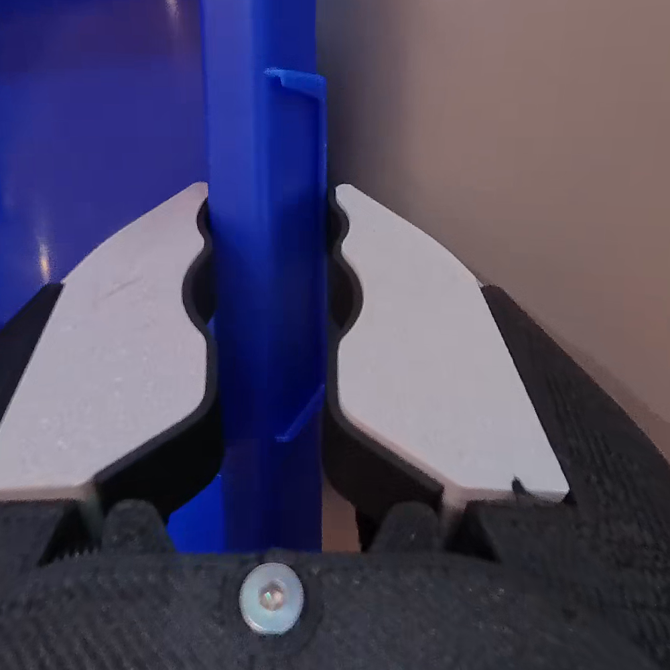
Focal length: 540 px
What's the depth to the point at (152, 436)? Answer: 7.0 cm
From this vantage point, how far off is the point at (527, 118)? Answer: 12.6 cm
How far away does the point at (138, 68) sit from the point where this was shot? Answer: 15.6 cm
